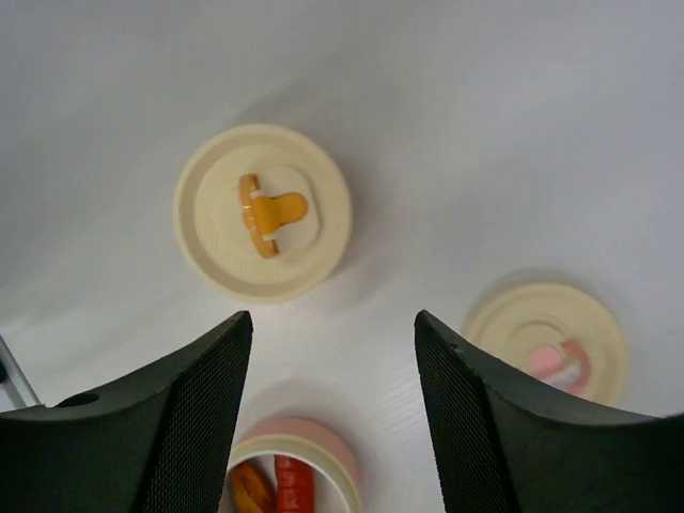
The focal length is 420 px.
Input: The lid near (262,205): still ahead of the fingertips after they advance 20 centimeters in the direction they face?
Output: no
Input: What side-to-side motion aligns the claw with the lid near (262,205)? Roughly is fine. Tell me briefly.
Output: The side-to-side move that centers the gripper on the lid near (262,205) is 5 centimeters left.
